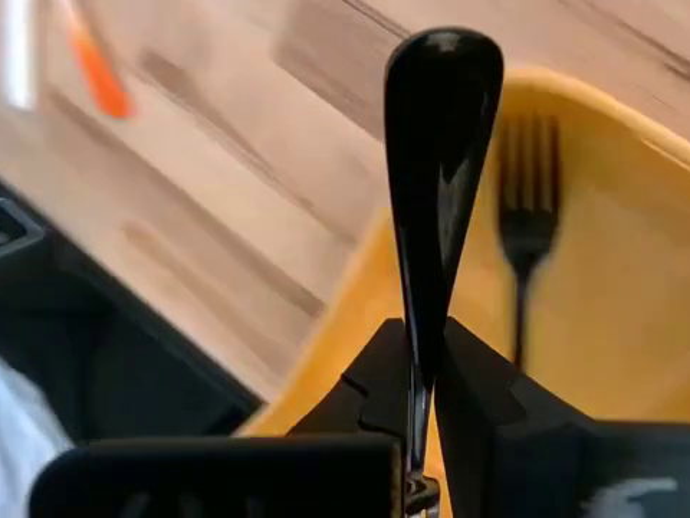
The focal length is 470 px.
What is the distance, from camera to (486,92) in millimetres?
65

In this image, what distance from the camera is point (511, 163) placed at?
167 millimetres

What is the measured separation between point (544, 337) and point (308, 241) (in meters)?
0.12

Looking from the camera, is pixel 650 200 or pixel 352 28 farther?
pixel 352 28

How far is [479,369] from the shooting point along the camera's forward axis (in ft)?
0.25

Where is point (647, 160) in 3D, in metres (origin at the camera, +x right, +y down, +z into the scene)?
(0.101, -0.033, 0.149)

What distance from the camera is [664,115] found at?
143 mm

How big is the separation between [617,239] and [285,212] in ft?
0.47

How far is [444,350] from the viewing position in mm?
85

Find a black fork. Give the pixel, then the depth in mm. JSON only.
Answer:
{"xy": [526, 187], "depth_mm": 167}

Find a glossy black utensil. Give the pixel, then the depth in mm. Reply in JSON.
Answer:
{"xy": [442, 160], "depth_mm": 69}

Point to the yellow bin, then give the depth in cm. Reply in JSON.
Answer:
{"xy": [654, 259], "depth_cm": 16.0}

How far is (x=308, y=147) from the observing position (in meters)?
0.21

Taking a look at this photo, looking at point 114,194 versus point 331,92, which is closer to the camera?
point 331,92

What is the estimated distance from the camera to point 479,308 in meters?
0.20

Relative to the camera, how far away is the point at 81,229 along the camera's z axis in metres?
0.31

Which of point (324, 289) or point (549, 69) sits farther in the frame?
point (324, 289)

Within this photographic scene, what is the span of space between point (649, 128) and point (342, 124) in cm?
11.3

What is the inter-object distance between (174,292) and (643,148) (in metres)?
0.26

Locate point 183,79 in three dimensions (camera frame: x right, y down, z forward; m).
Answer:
(-0.076, -0.085, 0.225)
